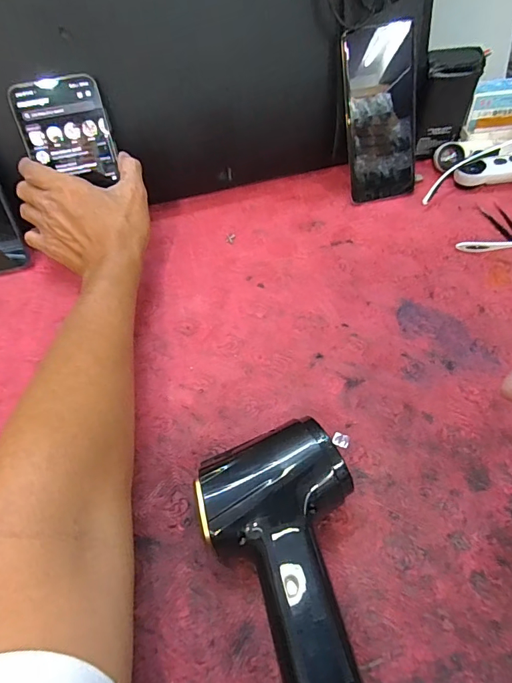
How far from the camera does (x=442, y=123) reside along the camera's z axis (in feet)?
1.615

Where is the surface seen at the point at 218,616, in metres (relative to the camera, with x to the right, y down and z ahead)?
(-0.021, 0.156, 0.249)

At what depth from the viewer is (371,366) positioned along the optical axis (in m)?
0.350

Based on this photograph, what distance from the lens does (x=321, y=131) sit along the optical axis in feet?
1.594

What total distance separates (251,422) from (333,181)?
326 millimetres

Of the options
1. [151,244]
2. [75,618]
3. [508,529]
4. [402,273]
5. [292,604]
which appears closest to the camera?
[75,618]

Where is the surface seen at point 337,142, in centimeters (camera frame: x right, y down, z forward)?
(9.1, -22.4, 49.3)

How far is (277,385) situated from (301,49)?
13.13 inches

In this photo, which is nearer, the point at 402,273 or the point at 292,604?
the point at 292,604

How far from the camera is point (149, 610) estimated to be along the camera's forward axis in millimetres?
247

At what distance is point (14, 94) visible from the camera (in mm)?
383

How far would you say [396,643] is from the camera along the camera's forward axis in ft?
0.785

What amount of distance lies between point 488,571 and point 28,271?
1.527 ft

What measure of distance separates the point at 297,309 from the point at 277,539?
20.9 centimetres

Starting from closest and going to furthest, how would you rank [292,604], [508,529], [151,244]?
[292,604], [508,529], [151,244]

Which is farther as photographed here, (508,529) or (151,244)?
(151,244)

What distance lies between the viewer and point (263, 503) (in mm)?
243

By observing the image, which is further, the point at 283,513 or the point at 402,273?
the point at 402,273

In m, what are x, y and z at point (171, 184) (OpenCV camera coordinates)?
(-0.094, -0.176, 0.490)

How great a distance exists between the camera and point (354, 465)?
30.3 cm

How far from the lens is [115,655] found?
17.4cm

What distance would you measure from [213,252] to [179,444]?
0.708ft

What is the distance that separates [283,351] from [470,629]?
0.217 metres
